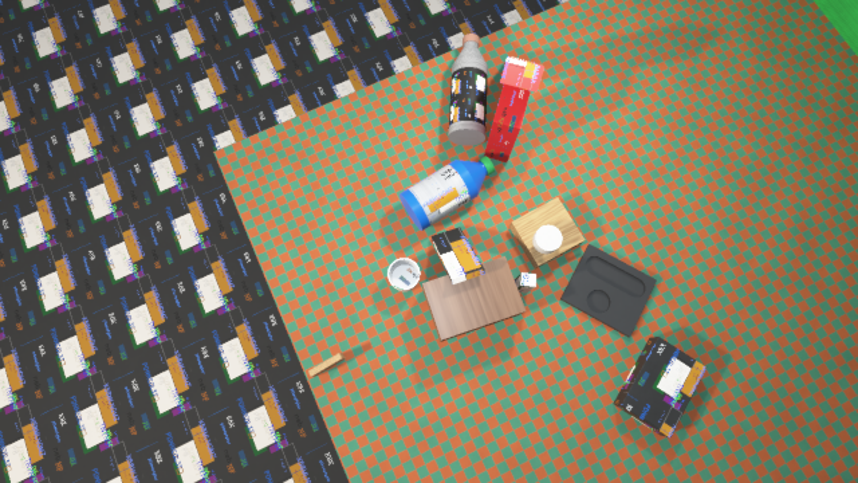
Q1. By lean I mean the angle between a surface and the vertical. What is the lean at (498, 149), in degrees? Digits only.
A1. 0

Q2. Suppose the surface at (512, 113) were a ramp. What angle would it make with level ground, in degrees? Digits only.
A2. 0

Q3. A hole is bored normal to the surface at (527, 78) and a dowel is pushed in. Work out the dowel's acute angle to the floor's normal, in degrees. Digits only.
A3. 36

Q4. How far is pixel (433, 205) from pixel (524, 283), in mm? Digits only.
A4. 182

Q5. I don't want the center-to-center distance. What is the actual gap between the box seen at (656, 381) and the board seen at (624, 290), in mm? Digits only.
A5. 28

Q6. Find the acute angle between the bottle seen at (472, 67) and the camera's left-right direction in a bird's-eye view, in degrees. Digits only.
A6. 87

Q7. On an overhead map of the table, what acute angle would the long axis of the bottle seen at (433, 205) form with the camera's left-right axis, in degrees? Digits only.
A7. 33

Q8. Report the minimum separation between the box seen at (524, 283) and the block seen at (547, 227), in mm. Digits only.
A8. 24

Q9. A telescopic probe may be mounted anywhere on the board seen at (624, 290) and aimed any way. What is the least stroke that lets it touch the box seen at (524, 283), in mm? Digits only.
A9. 54

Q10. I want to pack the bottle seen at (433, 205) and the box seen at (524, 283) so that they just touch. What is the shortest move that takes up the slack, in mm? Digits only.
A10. 144

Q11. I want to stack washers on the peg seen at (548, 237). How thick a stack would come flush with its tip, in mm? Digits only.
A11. 23

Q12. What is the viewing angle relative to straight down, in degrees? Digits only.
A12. 14

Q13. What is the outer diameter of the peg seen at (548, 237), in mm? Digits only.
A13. 42

